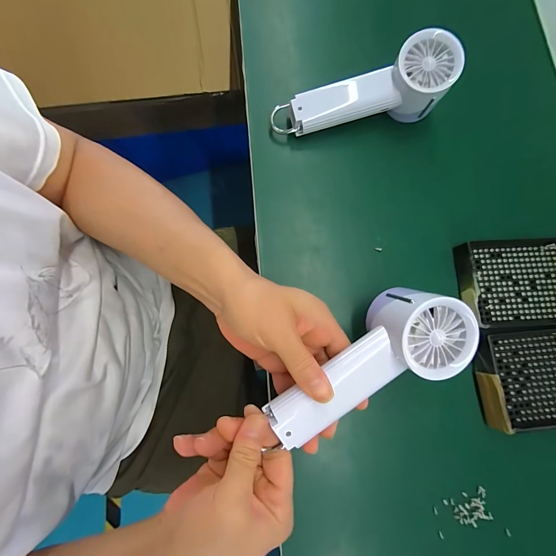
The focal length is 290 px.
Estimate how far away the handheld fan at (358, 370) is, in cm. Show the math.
Opposite edges: (262, 409), (472, 311)
True size ≈ 18.4 cm
Apparent size = √((472 - 262)² + (409 - 311)²) = 232 px
Depth = focal length × true size / apparent size = 290 × 18.4 / 232 = 23.0 cm
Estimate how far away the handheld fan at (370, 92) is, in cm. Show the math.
Opposite edges: (277, 134), (460, 41)
True size ≈ 22.8 cm
Apparent size = √((460 - 277)² + (134 - 41)²) = 205 px
Depth = focal length × true size / apparent size = 290 × 22.8 / 205 = 32.3 cm
